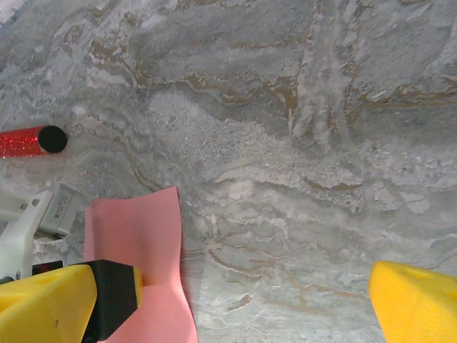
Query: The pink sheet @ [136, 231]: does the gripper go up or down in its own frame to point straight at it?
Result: Down.
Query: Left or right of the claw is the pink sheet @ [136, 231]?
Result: Left.
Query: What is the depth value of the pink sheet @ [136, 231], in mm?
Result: 294 millimeters.
